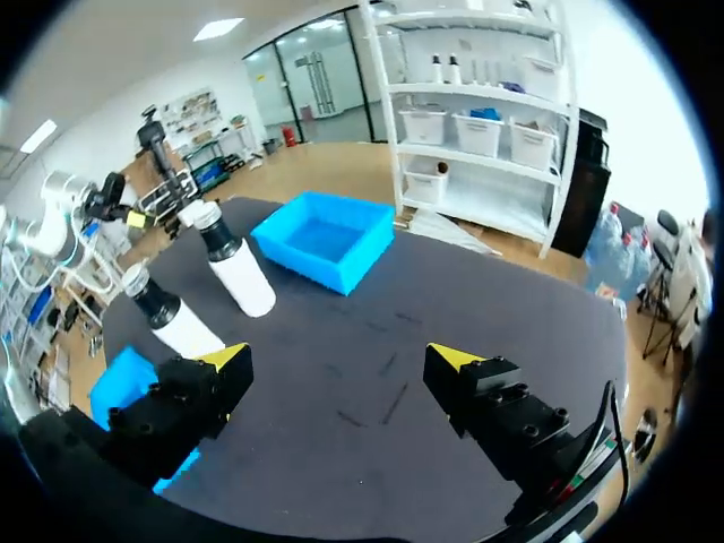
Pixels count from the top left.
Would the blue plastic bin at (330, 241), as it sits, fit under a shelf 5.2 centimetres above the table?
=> No
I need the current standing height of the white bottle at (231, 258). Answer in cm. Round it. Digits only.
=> 19
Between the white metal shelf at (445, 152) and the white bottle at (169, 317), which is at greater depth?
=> white metal shelf
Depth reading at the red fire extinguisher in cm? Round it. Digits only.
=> 403
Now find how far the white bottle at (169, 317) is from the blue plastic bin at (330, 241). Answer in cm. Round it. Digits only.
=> 33
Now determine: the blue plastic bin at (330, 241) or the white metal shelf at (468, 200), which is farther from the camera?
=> white metal shelf
